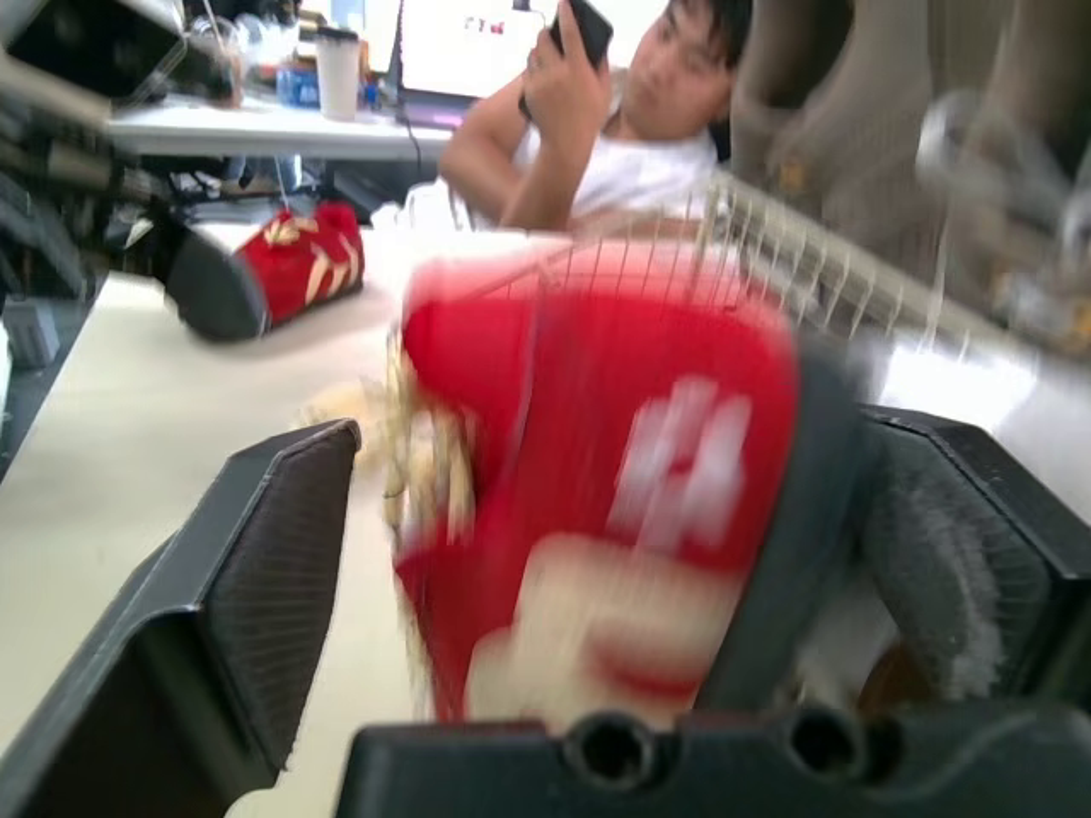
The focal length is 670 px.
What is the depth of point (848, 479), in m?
0.083
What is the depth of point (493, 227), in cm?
103.7
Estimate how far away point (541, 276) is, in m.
0.097
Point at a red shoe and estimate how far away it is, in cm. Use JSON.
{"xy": [304, 263], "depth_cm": 48.6}
